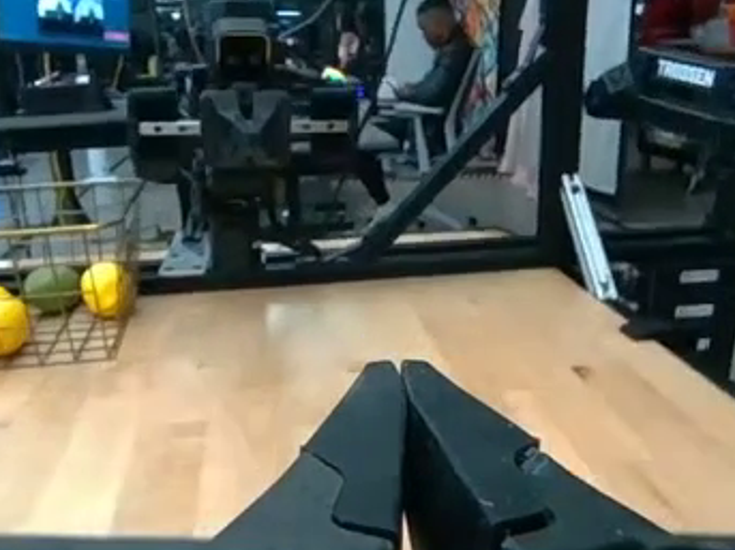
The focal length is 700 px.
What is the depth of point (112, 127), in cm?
136.5
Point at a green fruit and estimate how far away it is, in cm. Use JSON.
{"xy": [52, 296], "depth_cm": 69.7}
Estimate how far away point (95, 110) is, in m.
1.410
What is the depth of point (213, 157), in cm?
55.9
